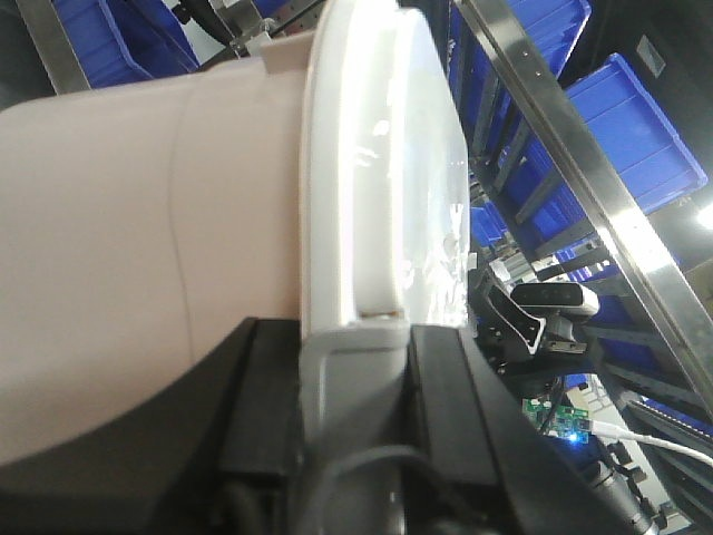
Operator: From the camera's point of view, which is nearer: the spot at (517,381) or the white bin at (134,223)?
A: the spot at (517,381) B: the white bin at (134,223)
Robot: B
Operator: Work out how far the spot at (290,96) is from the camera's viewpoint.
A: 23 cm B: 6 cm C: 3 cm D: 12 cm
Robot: D
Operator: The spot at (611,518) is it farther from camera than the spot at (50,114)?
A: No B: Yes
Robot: A
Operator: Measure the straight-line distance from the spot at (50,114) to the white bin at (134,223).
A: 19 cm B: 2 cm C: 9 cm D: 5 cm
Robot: D
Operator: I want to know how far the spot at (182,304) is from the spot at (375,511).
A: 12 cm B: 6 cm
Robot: B
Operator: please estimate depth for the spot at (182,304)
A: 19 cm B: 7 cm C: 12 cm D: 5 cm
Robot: C
